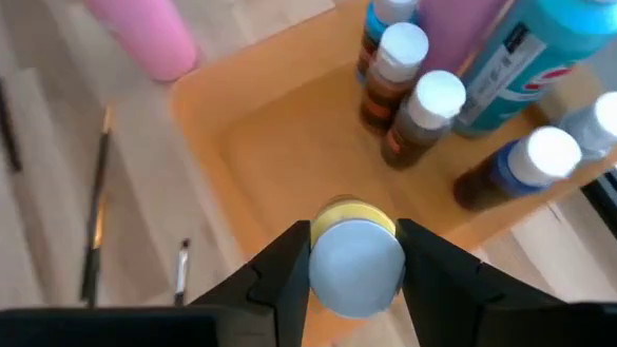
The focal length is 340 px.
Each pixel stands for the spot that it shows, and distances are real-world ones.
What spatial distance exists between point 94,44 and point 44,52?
0.143 ft

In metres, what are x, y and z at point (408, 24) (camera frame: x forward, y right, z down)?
(0.189, 0.057, -0.084)

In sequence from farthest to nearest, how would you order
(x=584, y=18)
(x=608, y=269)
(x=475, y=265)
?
(x=608, y=269)
(x=584, y=18)
(x=475, y=265)

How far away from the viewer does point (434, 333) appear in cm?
7.5

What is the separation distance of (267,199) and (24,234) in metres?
0.188

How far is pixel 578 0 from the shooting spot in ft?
0.472

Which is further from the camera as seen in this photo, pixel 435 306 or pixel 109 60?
pixel 109 60

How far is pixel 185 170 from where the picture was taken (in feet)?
0.916

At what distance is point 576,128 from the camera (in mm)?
185

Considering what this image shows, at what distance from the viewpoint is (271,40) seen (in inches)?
8.98

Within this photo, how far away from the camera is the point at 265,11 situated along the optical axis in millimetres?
315

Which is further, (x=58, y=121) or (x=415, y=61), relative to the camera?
(x=58, y=121)

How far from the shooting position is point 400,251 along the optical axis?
9.1 cm

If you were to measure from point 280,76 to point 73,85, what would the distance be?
0.606 feet

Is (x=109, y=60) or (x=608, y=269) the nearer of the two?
(x=608, y=269)

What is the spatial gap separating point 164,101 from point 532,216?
31.5 cm

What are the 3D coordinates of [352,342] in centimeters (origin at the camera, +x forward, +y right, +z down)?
(24.1, 3.2, 12.1)

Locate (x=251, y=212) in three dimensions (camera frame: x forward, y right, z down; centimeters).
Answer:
(26.8, -4.4, 3.0)

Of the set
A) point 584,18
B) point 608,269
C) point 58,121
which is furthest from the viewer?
point 58,121

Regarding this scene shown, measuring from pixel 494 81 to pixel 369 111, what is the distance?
84 mm

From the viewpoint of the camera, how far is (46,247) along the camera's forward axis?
26.8 cm

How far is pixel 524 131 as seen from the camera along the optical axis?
0.271 metres

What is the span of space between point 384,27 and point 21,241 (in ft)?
1.017
